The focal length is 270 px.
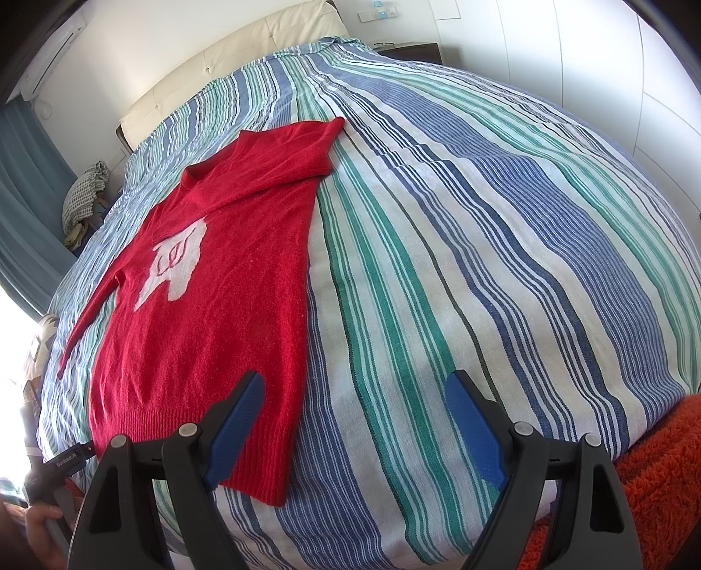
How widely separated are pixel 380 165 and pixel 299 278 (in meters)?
0.14

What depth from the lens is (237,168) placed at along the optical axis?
13.02 inches

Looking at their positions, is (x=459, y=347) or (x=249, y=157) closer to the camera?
(x=459, y=347)

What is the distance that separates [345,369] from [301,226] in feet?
0.40

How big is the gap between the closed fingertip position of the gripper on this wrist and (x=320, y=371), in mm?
21

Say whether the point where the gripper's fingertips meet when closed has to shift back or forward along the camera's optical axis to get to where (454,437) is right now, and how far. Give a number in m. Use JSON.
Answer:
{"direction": "back", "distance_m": 0.028}

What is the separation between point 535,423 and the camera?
0.09 m

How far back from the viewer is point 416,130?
246 millimetres

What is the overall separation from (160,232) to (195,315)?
0.25 meters

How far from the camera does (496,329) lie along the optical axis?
11.8 centimetres

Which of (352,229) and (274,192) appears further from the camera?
(274,192)

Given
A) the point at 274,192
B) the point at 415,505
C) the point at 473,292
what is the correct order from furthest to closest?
the point at 274,192 → the point at 473,292 → the point at 415,505

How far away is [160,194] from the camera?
20.46 inches

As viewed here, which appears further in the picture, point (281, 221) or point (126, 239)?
point (126, 239)

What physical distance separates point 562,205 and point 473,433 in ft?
0.54

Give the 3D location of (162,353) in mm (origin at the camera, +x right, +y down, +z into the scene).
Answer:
(-158, 43, 180)

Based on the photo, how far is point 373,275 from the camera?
0.529ft

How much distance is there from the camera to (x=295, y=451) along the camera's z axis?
0.393 ft

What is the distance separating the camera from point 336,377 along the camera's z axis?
134mm

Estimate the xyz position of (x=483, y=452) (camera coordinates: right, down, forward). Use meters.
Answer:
(0.041, 0.047, 0.068)

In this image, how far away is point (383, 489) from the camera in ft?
0.33

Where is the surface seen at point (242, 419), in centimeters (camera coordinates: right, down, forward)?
(-4.1, 4.3, 8.7)

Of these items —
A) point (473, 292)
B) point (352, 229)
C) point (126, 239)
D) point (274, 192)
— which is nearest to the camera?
point (473, 292)

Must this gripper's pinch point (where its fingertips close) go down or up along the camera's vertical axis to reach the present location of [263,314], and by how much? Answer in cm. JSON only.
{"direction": "up", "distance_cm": 2.8}

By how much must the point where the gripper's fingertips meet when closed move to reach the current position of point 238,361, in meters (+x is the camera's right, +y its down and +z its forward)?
(-0.072, 0.000, 0.024)

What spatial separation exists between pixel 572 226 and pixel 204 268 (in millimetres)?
295

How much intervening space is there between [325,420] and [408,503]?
58 millimetres
